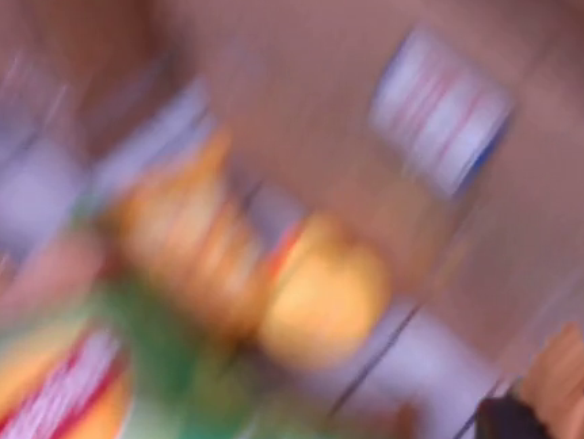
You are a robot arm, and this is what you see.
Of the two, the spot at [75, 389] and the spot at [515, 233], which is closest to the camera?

Looks like the spot at [515, 233].

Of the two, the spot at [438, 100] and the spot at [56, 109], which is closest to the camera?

Looks like the spot at [438, 100].

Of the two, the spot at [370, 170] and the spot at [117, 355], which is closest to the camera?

Looks like the spot at [370, 170].

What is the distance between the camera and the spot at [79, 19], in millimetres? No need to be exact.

Around 328 mm.

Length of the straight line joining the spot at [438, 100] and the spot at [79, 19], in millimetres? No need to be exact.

Somewhere around 170 mm.

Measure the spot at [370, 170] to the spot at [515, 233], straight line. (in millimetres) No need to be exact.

Estimated: 55 mm.

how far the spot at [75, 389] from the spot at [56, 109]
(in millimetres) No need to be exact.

About 124 mm, straight-line.

